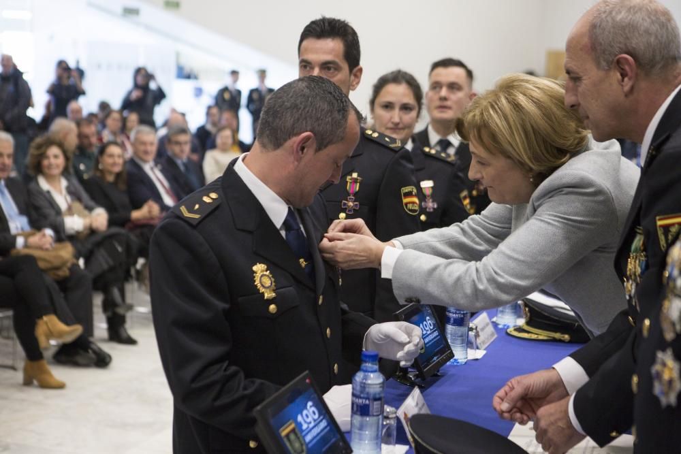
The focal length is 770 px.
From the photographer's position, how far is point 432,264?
1.97m

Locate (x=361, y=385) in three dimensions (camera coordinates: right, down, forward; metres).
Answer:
(0.04, 0.34, 1.63)

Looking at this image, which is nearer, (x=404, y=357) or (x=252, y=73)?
(x=404, y=357)

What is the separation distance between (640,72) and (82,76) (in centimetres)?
1005

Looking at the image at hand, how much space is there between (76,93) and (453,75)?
6582 millimetres

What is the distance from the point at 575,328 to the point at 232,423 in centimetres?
167

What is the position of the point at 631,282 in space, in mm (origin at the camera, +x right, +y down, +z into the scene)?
(576, 109, 1522)

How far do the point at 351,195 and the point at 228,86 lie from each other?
899cm

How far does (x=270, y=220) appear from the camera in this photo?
167cm

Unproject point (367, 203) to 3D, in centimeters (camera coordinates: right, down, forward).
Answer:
(10, -9, 278)

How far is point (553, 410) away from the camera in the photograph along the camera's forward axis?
5.39 feet

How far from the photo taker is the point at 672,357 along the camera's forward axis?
124 cm

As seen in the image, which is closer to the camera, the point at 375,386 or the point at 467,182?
the point at 375,386

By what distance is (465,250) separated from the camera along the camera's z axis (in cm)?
239

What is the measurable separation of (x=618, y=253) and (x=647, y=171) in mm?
248

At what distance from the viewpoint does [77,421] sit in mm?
4148

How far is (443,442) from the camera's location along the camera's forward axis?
1.56m

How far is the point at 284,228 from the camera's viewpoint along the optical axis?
1737 millimetres

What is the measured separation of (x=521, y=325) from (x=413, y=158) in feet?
4.05

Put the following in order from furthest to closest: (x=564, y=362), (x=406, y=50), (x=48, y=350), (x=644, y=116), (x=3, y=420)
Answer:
(x=406, y=50), (x=48, y=350), (x=3, y=420), (x=564, y=362), (x=644, y=116)

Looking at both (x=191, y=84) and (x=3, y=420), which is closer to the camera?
(x=3, y=420)

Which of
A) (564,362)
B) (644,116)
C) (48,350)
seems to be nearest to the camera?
(644,116)

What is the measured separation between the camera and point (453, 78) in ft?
15.1
